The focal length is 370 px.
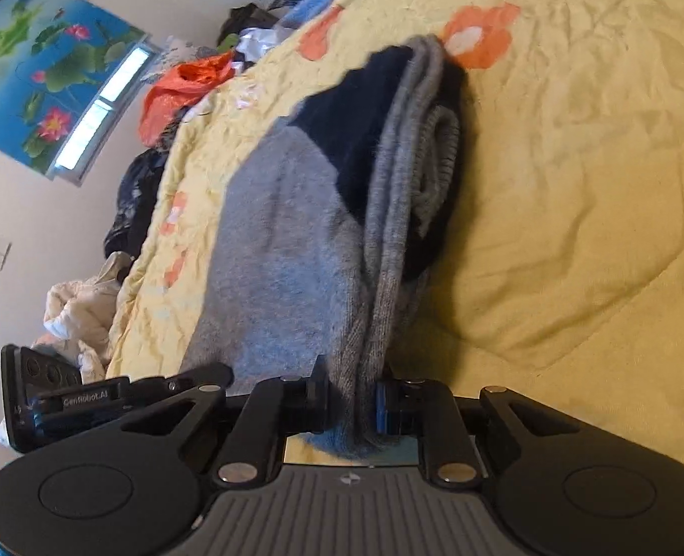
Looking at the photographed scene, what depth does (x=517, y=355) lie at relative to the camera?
0.12 metres

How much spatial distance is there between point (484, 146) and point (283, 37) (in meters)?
0.77

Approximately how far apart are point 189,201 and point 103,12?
248.4cm

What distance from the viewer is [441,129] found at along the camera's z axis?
0.17 m

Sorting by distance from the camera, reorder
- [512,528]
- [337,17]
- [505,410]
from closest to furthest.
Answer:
[512,528] → [505,410] → [337,17]

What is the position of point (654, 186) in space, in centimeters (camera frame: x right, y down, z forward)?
(11.4, -3.4, 9.8)

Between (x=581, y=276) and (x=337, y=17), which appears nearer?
(x=581, y=276)

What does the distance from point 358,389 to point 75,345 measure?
0.90 m

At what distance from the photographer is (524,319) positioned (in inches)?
4.87

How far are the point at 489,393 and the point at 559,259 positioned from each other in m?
0.07

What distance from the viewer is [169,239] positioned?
1.967 feet

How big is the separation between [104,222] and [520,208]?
2310 millimetres

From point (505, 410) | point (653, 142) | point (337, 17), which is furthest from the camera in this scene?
point (337, 17)

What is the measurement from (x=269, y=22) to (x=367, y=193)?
99.93 inches

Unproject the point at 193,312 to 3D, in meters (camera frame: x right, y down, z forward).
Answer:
(-0.157, 0.036, 0.372)

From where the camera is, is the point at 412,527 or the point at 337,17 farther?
the point at 337,17

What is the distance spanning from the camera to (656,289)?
89 mm

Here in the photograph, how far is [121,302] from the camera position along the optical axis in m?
0.71

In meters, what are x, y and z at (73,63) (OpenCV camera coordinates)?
(-1.737, -1.378, 1.627)

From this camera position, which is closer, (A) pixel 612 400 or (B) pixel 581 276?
(A) pixel 612 400

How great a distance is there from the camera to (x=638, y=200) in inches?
4.01

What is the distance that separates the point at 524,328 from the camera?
123mm

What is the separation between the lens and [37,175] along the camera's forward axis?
157.0 cm
